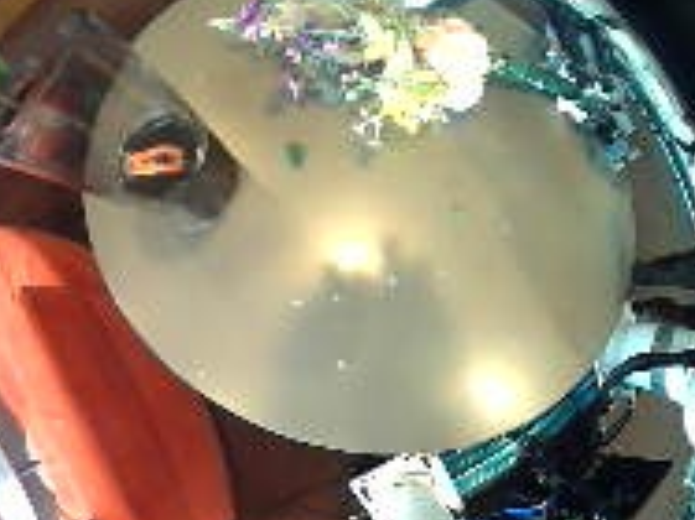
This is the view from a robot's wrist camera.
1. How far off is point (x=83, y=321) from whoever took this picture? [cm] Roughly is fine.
56cm.
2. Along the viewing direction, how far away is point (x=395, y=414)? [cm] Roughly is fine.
29cm.
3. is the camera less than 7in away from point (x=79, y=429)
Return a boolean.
False
